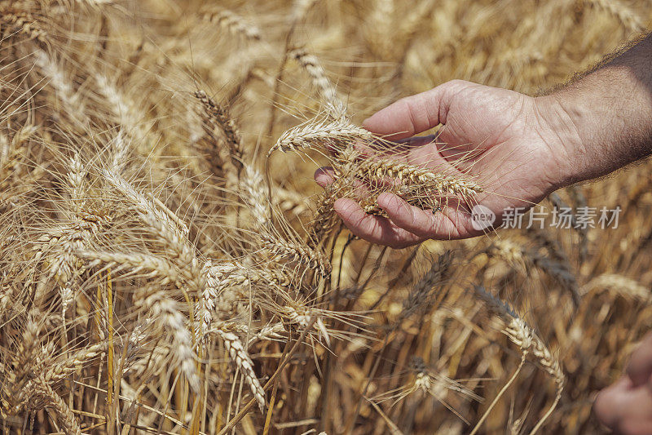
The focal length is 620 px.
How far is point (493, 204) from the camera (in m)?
0.49
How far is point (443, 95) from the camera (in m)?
0.51
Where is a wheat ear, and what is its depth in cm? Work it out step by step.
Position in the image: (320, 135)
Endpoints: (270, 148), (368, 130)
Size in pixels = √((368 − 270)² + (148 − 130)²) = 100 px
True size ≈ 6.8 cm
Depth = focal length × true size / size in pixels = 620 × 6.8 / 100 = 42.2 cm
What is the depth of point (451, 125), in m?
0.51
